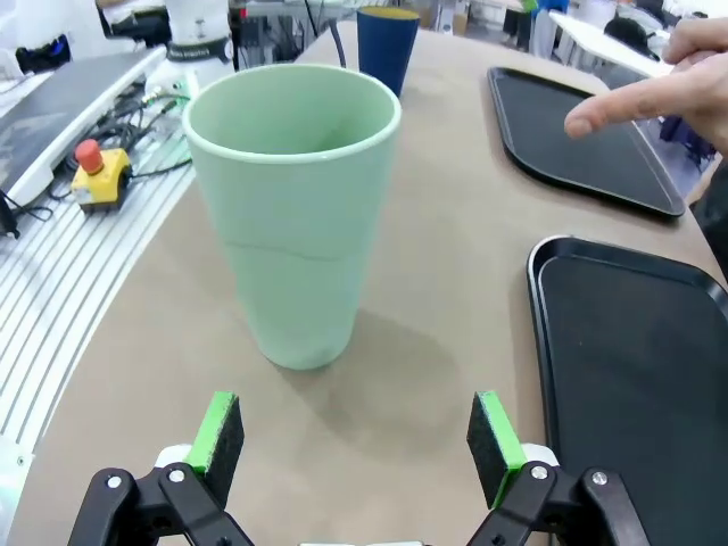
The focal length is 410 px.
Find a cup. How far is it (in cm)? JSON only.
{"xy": [294, 217], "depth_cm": 14.4}
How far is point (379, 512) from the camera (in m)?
0.205
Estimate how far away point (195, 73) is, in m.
0.632
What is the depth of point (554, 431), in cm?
22.6
